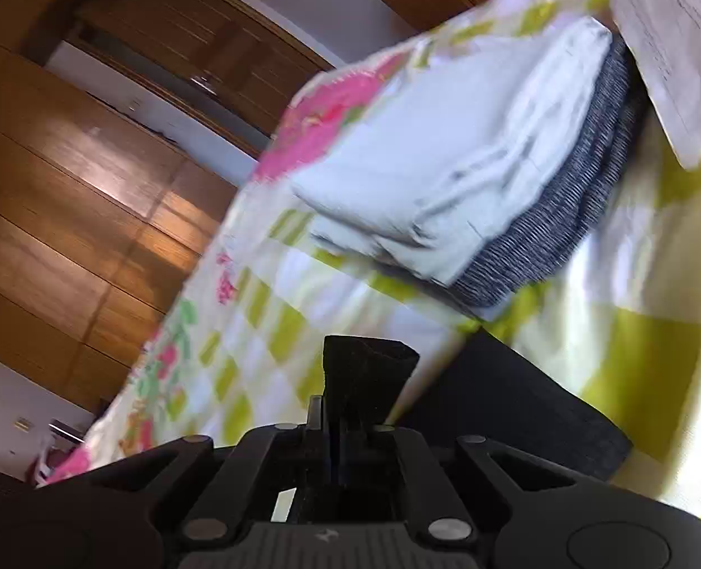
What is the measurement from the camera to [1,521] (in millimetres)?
40

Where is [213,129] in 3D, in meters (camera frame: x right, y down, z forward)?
(-0.920, -1.073, 2.615)

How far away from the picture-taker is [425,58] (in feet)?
1.81

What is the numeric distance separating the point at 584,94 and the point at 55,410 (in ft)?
9.01

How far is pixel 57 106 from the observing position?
1741 millimetres

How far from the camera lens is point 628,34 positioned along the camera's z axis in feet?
0.58

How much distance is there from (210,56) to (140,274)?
1.49 metres

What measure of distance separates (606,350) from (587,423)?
0.136ft

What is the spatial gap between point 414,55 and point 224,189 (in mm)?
1873

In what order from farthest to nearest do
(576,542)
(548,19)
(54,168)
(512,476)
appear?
1. (54,168)
2. (548,19)
3. (512,476)
4. (576,542)

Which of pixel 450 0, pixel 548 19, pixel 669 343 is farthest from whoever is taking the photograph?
pixel 450 0

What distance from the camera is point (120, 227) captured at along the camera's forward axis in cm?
206.4

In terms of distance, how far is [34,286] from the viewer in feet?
6.26

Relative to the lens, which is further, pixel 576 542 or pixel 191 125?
pixel 191 125

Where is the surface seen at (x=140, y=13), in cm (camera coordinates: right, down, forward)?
(-133.7, -182.8, 206.5)

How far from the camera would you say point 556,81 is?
19.3 centimetres

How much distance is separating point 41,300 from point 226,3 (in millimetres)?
2371

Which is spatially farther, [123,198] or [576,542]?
[123,198]

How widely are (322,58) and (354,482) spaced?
3213mm

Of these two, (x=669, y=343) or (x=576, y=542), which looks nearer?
(x=576, y=542)

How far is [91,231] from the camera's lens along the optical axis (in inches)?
78.50

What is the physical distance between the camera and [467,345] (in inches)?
8.49

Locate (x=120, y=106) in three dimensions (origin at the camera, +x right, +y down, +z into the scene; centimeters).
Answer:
(-150.0, -121.4, 229.4)
